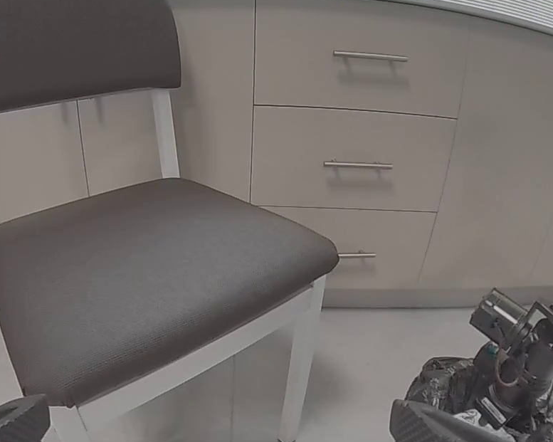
more distant: point column 546, row 188 or point column 77, row 428: point column 546, row 188
viewer distance to point column 346, row 421: 71.2 centimeters
farther of point column 211, row 327 and point column 180, row 139: point column 180, row 139
further back: point column 320, row 50 or point column 283, row 308: point column 320, row 50
